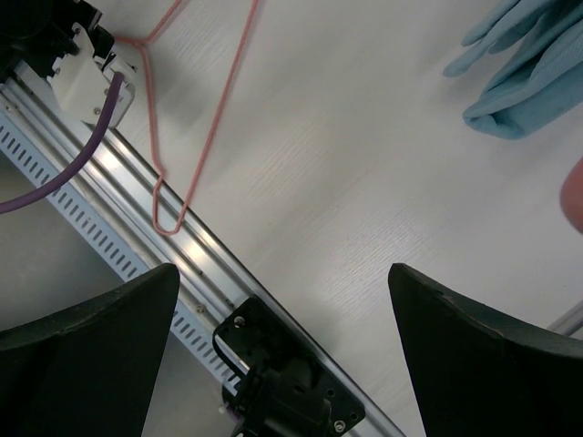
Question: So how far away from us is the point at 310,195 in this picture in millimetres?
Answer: 406

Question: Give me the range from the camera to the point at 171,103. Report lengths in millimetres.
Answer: 417

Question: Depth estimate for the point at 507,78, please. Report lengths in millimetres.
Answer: 254

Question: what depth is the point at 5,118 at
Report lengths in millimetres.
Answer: 450

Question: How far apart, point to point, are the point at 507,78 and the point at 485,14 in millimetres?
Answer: 150

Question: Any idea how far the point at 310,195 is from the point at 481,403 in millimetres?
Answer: 335

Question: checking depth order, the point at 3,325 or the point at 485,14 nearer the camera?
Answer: point at 485,14

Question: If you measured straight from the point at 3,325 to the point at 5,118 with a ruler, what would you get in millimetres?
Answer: 283

